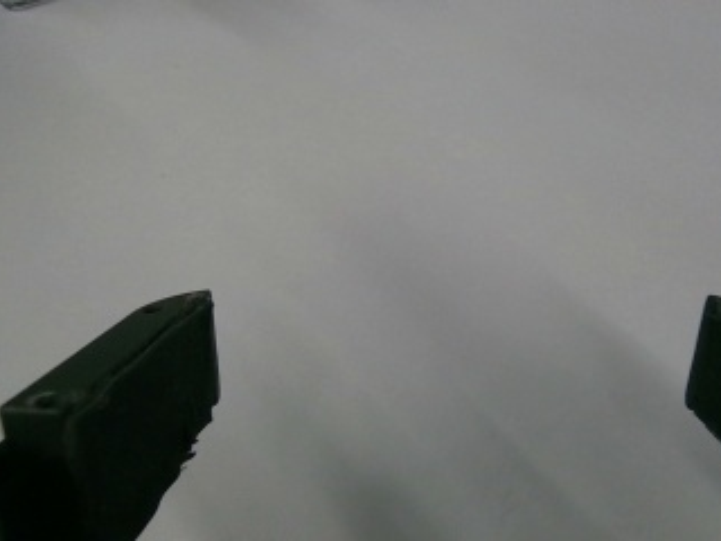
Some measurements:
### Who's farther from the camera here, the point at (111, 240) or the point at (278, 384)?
The point at (111, 240).

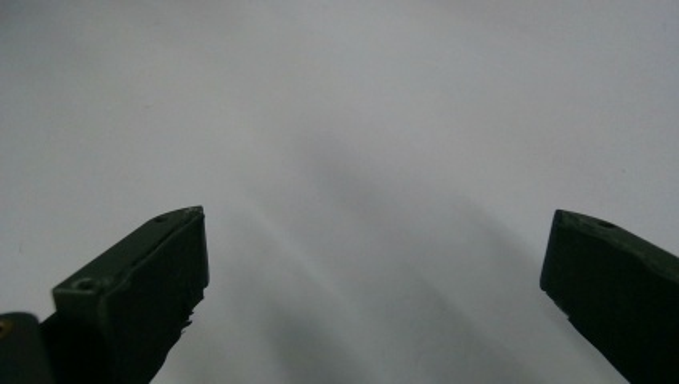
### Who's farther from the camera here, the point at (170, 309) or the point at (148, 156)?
The point at (148, 156).

